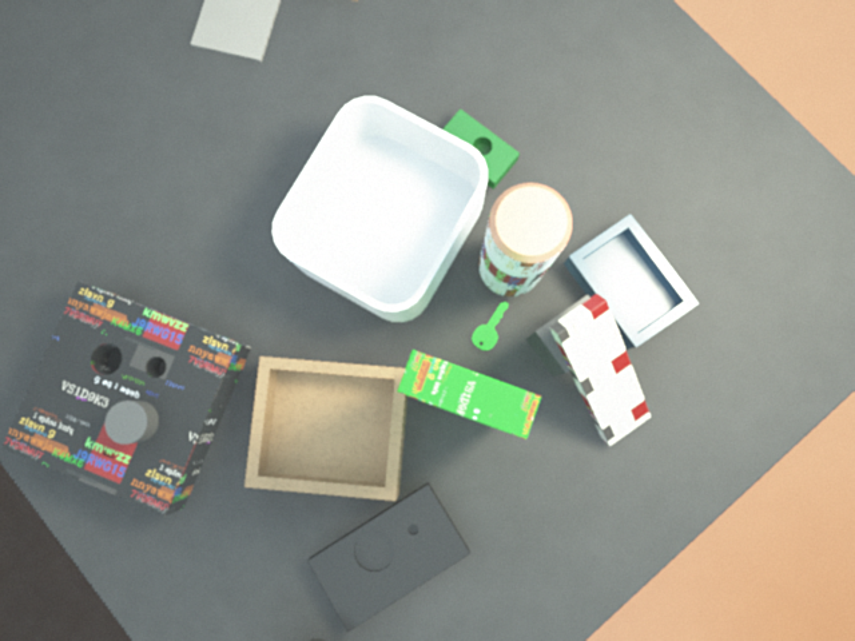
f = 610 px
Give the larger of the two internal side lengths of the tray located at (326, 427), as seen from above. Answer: 3.9 inches.
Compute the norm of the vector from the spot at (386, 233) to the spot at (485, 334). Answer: 4.8 inches.
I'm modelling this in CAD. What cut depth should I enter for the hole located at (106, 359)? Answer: 1.0 inches.
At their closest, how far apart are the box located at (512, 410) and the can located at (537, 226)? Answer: 3.1 inches.
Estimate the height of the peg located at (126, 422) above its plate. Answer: 0.7 inches.
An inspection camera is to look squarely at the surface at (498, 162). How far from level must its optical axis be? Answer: 89 degrees.
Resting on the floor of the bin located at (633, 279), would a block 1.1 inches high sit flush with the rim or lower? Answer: No.
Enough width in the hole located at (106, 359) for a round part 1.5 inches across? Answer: No.
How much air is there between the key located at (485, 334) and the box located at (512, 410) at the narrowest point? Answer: 1.2 inches.
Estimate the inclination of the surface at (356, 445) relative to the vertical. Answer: 90 degrees.
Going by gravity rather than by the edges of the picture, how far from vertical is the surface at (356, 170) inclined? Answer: 90 degrees.
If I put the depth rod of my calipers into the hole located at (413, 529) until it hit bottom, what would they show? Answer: 0.2 inches.
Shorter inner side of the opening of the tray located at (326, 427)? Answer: 3.3 inches.
